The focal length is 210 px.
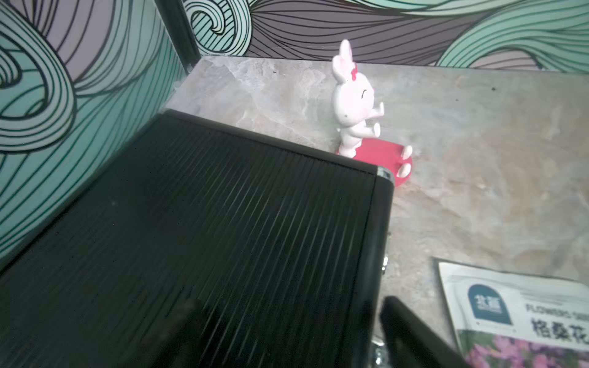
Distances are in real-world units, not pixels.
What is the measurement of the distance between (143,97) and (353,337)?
0.403m

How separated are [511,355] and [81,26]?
19.12 inches

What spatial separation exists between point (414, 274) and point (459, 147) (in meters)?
0.157

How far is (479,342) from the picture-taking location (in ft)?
0.455

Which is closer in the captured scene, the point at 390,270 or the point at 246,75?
the point at 390,270

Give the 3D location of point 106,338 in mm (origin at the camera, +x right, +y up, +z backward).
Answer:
(-90, -69, -100)

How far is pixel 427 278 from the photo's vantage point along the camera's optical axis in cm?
16.4

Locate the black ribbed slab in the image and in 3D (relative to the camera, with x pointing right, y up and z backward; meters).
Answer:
(222,238), at (-0.041, -0.029, -0.124)

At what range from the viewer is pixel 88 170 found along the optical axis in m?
0.269

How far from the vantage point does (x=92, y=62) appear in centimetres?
25.4

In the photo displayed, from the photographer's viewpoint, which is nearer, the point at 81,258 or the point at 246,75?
the point at 81,258

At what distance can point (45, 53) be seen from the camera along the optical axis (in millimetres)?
212

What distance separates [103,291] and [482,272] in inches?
10.24

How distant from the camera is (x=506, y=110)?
263 millimetres

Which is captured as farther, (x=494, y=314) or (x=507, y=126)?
(x=507, y=126)

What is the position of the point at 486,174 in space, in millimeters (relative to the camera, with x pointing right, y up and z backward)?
(203, 13, -213)

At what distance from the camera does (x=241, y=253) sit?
118 mm

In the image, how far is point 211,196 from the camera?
14.1cm
